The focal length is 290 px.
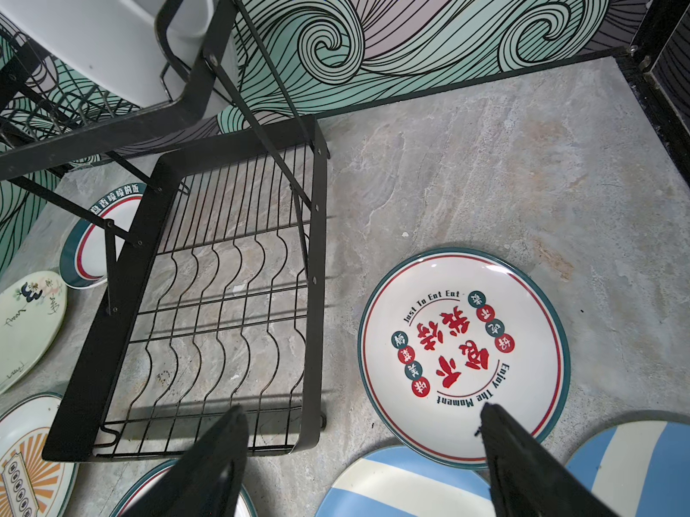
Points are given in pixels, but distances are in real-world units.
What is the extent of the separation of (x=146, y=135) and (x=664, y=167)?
53.8 centimetres

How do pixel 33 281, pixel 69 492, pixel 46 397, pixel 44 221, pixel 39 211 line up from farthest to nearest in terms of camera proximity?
pixel 39 211 → pixel 44 221 → pixel 33 281 → pixel 46 397 → pixel 69 492

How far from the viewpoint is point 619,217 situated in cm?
32.0

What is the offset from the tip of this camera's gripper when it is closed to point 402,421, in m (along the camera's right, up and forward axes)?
(0.053, -0.101, 0.192)

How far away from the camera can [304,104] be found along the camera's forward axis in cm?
56.6

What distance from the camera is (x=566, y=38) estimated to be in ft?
1.42

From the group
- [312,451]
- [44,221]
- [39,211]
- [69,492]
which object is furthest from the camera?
[39,211]

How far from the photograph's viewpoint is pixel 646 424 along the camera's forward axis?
0.769 ft

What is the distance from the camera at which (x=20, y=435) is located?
1.340ft

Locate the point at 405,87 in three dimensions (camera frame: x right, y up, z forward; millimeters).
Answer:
(111, 290, 521)

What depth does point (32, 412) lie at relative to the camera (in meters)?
0.42

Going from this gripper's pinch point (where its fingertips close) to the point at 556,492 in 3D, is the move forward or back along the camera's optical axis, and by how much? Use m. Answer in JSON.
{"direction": "back", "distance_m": 0.035}

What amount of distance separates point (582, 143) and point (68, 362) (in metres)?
0.78

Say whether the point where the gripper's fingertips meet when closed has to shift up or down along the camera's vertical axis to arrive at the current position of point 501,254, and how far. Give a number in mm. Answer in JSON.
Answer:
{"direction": "up", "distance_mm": 54}

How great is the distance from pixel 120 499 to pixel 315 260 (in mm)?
326

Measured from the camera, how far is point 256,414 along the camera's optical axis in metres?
0.33

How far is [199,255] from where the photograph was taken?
459 mm

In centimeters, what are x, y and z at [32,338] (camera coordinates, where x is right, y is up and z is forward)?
(-49.3, -11.9, 48.6)

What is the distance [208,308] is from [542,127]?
52.6 cm

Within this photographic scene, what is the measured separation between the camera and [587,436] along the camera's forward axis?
0.25m

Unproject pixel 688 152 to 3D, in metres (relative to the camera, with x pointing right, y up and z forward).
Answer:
(0.419, 0.121, 0.332)

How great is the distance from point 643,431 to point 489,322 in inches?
5.53

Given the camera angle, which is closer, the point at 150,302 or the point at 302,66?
the point at 150,302

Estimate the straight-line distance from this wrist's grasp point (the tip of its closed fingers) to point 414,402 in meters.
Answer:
0.23

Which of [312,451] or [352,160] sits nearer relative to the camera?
[312,451]

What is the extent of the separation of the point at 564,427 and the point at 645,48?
525 mm
